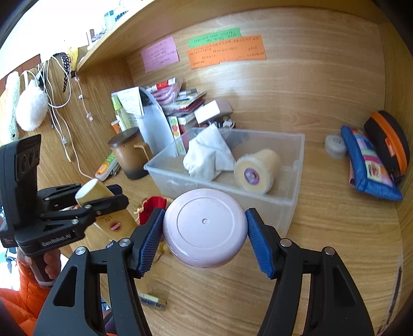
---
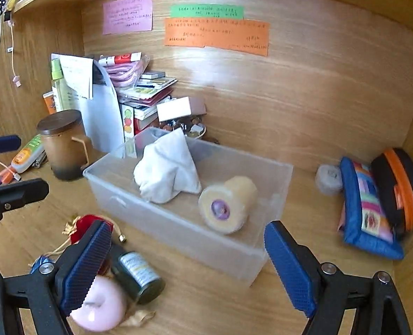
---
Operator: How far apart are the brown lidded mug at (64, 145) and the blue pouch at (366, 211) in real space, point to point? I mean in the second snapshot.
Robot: 48.9 cm
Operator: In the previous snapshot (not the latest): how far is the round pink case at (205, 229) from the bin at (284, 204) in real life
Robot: 10.0 cm
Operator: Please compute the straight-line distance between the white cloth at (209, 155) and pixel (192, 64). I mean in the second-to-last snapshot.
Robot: 28.1 cm
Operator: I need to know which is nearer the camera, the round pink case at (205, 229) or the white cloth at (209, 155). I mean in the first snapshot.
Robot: the round pink case
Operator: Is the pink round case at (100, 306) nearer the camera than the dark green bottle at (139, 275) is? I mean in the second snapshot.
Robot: yep
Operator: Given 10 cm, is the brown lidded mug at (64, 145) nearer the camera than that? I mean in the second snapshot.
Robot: nope
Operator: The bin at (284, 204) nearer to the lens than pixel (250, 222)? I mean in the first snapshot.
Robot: nope
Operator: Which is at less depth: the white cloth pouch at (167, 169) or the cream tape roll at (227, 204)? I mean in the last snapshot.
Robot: the cream tape roll
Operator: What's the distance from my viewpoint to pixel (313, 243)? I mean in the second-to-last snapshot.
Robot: 16.5 cm
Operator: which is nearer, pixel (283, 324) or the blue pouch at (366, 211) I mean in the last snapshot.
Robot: pixel (283, 324)
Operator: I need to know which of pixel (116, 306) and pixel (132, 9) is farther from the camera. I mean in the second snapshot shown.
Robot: pixel (132, 9)
